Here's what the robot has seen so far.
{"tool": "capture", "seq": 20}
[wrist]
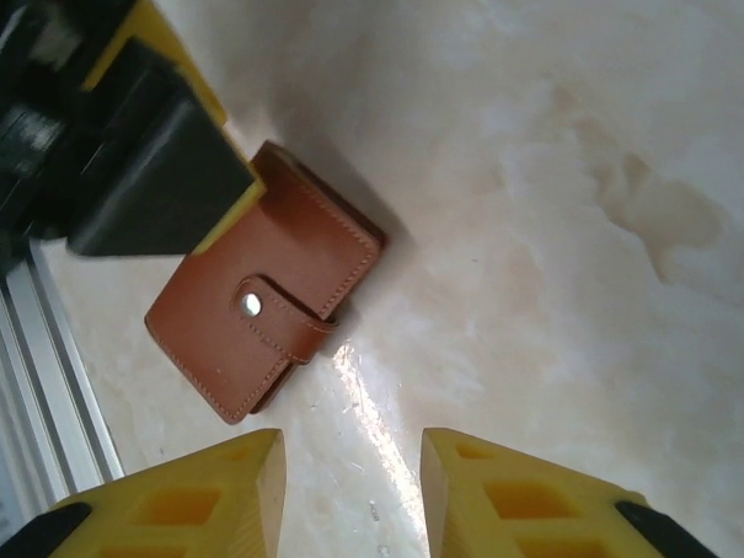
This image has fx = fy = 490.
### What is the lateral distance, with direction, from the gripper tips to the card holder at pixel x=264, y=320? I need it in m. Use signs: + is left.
0.036

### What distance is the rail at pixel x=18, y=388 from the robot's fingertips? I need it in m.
0.286

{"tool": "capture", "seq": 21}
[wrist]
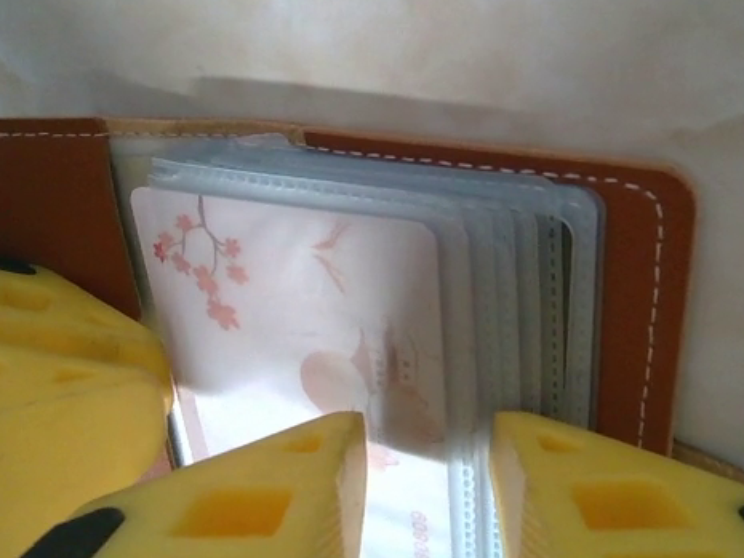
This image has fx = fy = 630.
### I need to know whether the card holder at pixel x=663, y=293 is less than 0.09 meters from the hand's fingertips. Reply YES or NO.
YES

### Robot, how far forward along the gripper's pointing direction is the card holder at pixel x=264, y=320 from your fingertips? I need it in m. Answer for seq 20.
0.103

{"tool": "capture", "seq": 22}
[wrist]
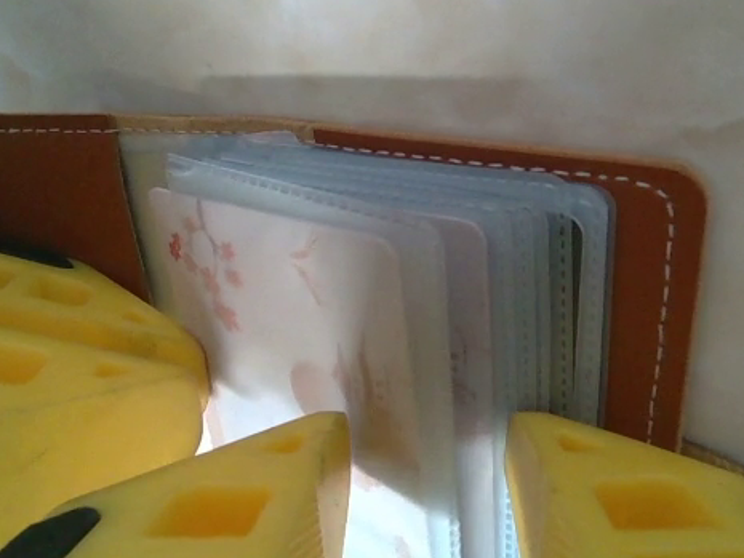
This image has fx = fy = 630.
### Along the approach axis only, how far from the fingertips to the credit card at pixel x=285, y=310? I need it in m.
0.011

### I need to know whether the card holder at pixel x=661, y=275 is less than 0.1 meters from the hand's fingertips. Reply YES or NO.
YES

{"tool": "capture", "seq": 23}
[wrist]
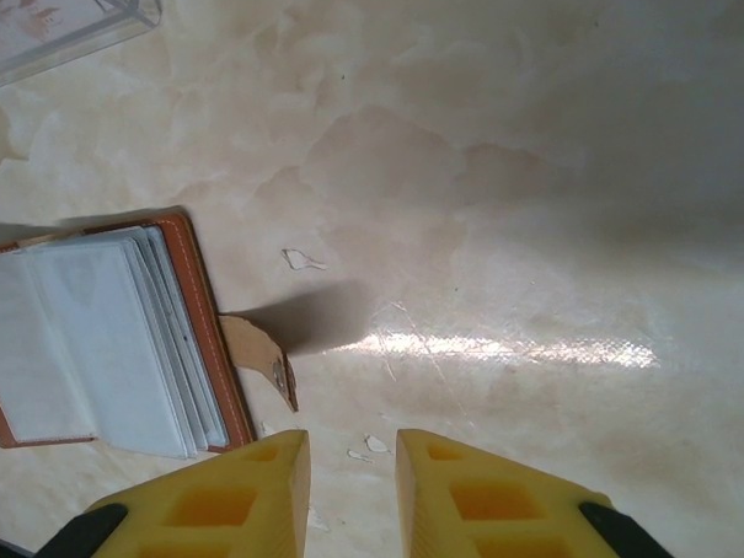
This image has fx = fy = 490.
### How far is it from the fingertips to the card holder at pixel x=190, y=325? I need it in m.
0.113

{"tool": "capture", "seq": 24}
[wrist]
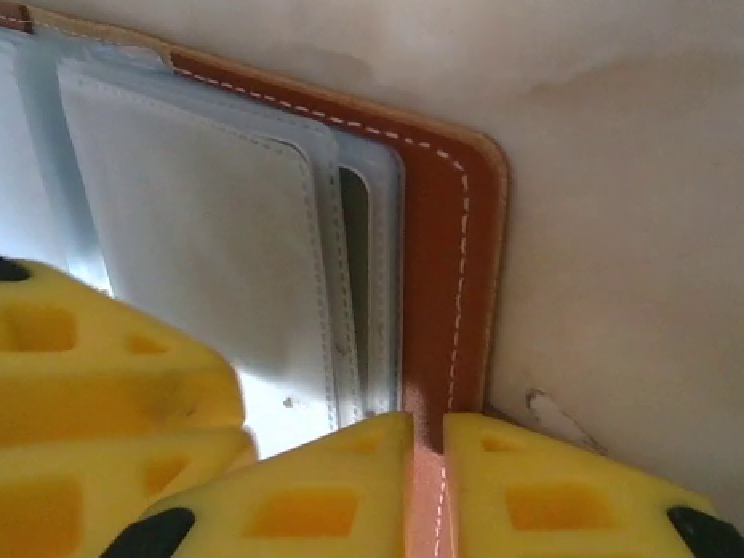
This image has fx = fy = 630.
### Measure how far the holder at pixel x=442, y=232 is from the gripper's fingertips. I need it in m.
0.034

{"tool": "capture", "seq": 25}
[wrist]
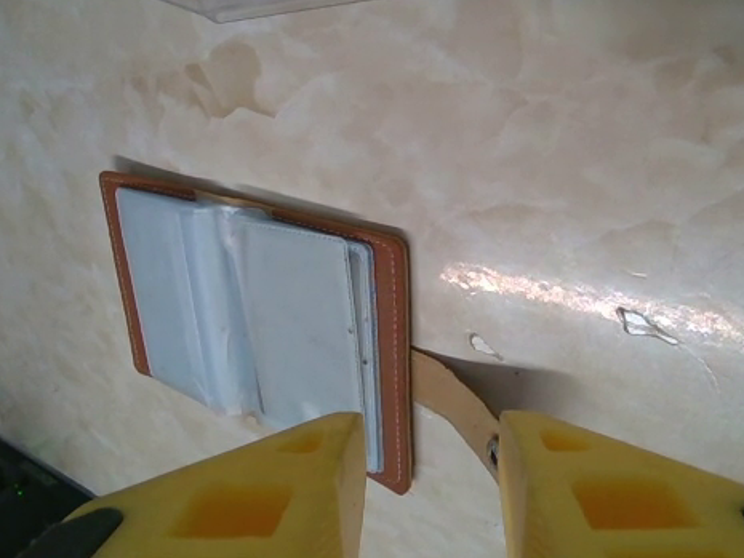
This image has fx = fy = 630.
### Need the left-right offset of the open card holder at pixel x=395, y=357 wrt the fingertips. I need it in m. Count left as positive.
0.011

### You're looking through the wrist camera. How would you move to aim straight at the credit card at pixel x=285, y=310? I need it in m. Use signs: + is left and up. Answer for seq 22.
0.023, 0.015

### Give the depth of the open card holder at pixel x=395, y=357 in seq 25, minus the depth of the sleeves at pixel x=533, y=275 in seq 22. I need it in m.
0.135

